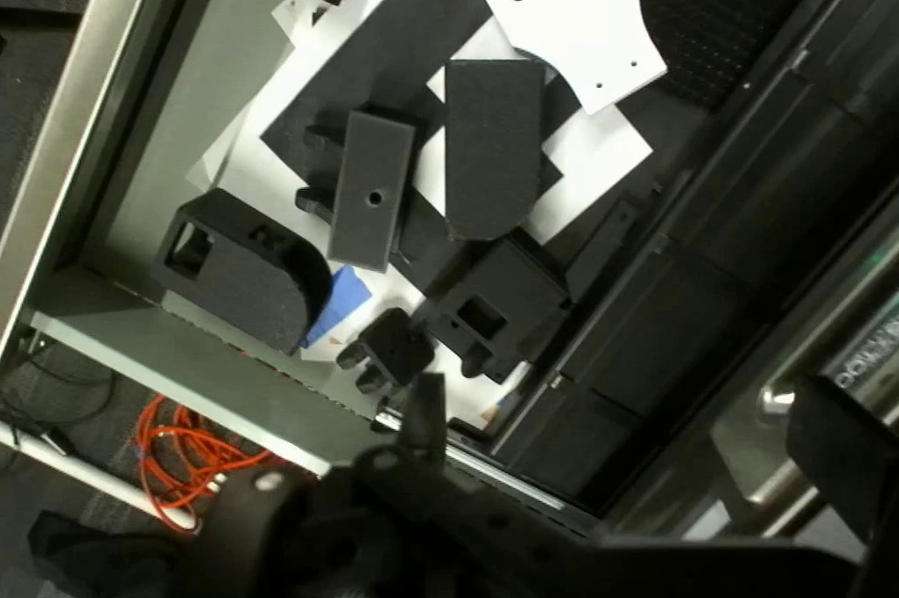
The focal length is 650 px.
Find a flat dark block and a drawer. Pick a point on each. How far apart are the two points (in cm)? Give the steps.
Flat dark block: pixel (368, 176), depth ~ 30.8 cm
Drawer: pixel (179, 356), depth ~ 35.1 cm
Offset in the image plane ~ 14.3 cm
Depth offset = 35.1 - 30.8 = 4.3 cm
Straight-line distance = sqrt(offset in the image plane**2 + depth offset**2) = sqrt(14.3**2 + 4.3**2) = 14.9 cm
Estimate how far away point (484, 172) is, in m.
0.300
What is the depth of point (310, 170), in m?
0.342
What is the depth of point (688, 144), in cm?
33.3
